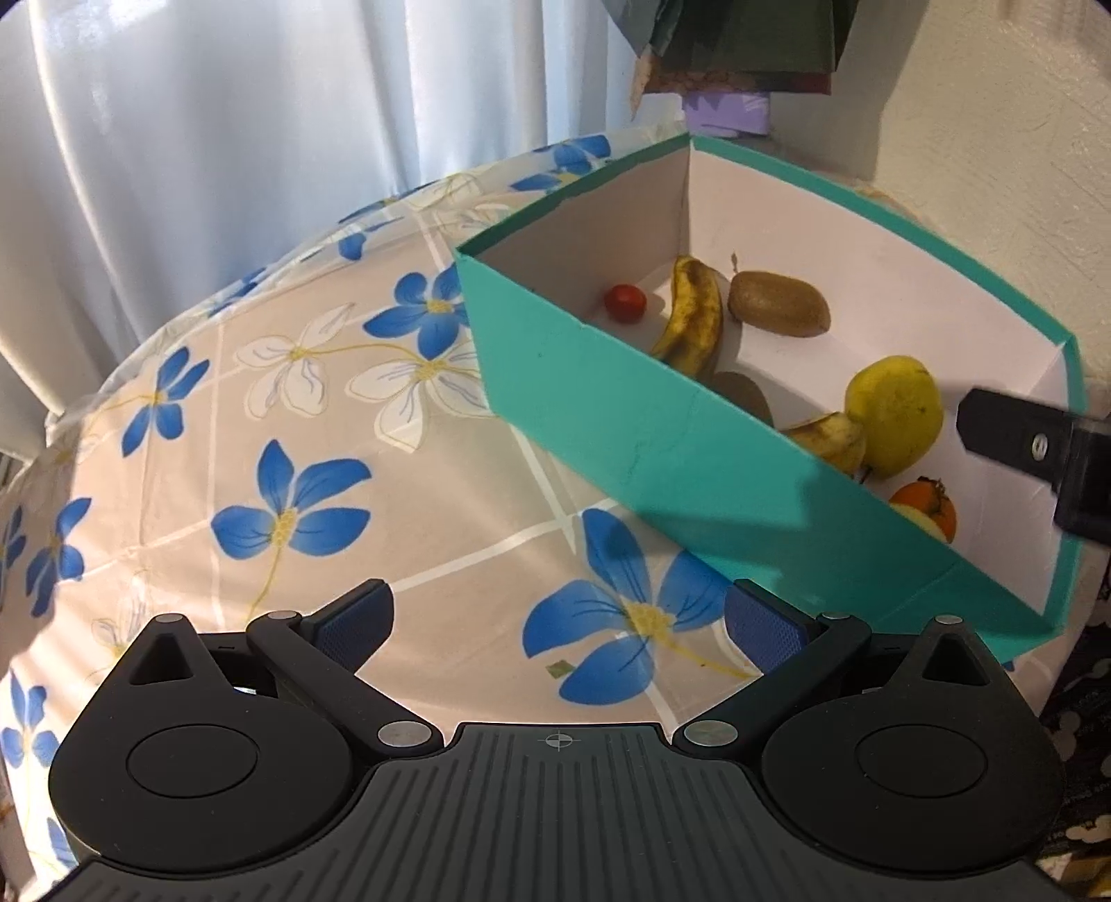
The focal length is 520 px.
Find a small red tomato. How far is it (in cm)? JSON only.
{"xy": [625, 302], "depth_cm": 32.5}
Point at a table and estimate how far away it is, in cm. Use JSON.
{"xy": [292, 431], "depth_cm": 30.7}
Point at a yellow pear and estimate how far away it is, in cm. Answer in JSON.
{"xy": [896, 413], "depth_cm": 22.9}
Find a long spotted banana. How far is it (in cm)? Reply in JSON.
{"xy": [695, 313], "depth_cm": 29.6}
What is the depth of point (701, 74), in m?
0.35
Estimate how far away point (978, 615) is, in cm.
12.6
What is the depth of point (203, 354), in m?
0.36
